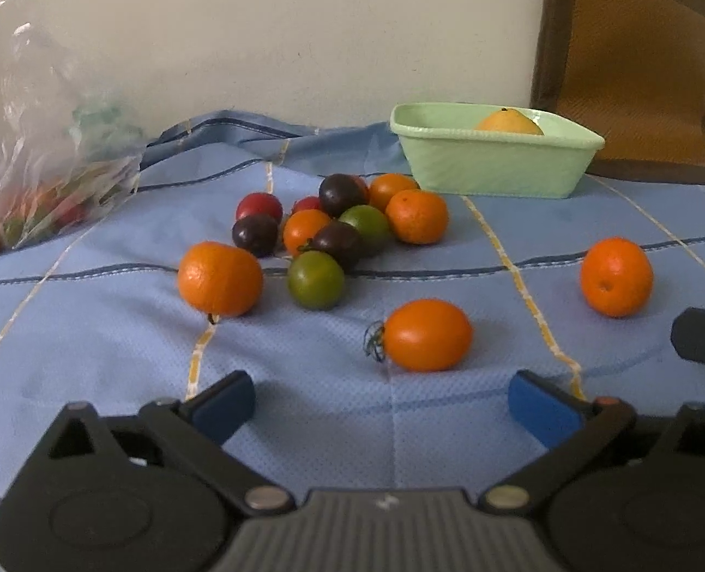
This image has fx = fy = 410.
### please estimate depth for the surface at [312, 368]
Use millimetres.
161 millimetres.

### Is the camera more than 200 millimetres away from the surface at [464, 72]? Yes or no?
Yes.

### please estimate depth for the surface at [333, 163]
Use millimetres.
381 millimetres.

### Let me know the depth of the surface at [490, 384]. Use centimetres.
14.6 centimetres.

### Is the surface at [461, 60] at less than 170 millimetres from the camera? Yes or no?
No.

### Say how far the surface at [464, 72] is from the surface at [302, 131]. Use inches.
7.8 inches.

